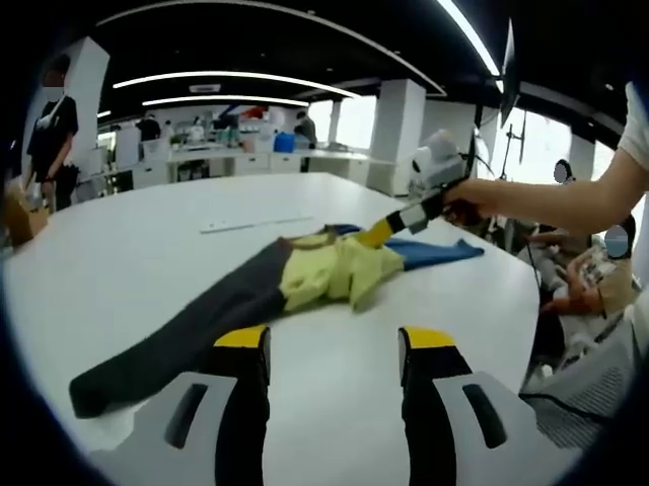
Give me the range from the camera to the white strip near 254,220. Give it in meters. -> 0.499
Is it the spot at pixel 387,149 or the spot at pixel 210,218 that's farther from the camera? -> spot at pixel 387,149
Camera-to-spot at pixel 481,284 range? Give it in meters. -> 0.361
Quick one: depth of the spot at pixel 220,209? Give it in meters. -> 0.544
